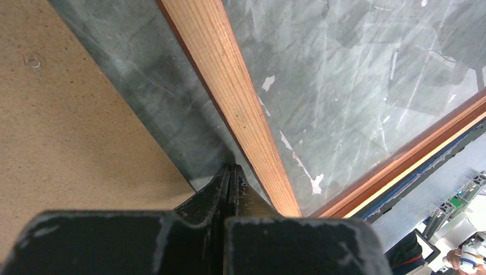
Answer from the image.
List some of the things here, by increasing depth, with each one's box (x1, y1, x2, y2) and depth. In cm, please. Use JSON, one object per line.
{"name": "small metal ring", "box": [25, 56, 41, 69], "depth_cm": 7.2}
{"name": "wooden strip", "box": [156, 0, 301, 217], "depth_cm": 8.4}
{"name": "wooden strip", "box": [0, 0, 194, 263], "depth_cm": 9.1}
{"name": "wooden strip", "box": [312, 89, 486, 218], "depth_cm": 28.8}

